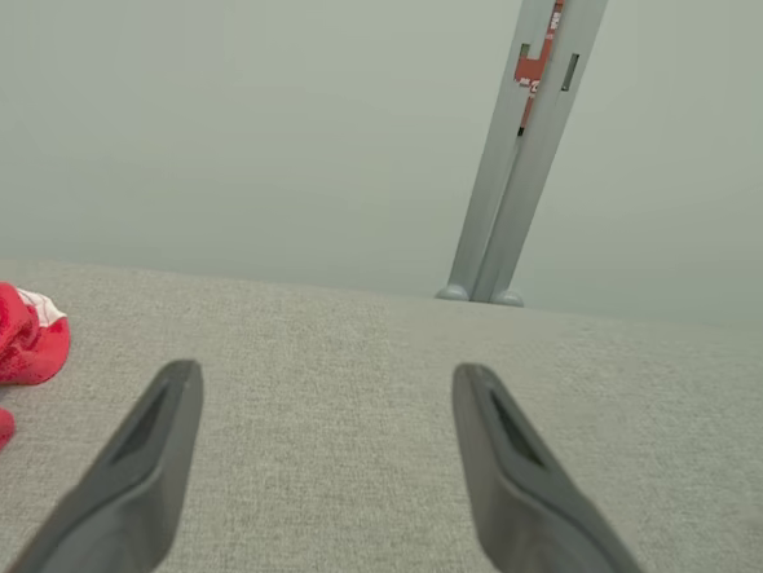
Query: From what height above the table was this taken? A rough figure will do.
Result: Approximately 184 mm
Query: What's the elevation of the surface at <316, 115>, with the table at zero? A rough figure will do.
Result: Approximately 22 mm
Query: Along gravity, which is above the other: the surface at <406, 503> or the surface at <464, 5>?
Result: The surface at <464, 5>
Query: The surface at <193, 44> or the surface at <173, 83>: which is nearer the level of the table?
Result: The surface at <173, 83>
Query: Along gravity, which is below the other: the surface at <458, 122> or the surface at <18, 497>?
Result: The surface at <18, 497>
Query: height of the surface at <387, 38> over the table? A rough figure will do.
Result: Approximately 101 mm
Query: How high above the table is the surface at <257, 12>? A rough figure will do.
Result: Approximately 109 mm
